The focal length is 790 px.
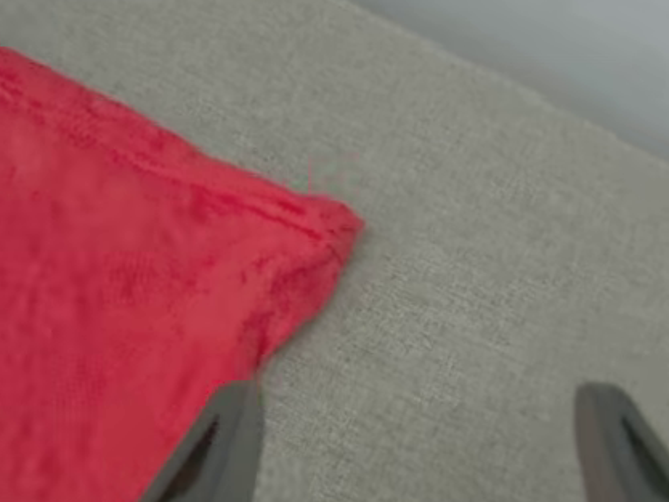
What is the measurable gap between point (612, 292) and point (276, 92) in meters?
0.15

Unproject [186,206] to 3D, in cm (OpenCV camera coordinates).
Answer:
(-5.1, -1.5, 28.4)

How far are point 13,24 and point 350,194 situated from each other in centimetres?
14.0

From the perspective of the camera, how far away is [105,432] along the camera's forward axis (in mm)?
245

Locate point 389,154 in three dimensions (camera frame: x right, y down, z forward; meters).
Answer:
(0.021, -0.037, 0.309)

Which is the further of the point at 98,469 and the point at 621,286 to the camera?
the point at 621,286

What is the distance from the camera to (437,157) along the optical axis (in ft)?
1.02

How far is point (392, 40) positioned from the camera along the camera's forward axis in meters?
0.34

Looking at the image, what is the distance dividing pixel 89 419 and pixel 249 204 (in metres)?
0.09

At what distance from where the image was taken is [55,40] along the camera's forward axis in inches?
12.29

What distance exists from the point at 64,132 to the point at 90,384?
94 millimetres

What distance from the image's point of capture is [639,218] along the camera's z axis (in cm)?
31.3

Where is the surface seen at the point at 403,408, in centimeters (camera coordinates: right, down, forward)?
(2.3, 5.3, 26.0)

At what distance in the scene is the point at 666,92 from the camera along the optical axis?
0.48 m

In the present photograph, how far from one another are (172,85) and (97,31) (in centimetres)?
3.7

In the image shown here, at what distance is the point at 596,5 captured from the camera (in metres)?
0.45

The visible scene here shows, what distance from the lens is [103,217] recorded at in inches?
10.97

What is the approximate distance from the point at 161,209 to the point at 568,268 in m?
0.15

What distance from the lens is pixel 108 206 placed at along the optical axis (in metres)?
0.28
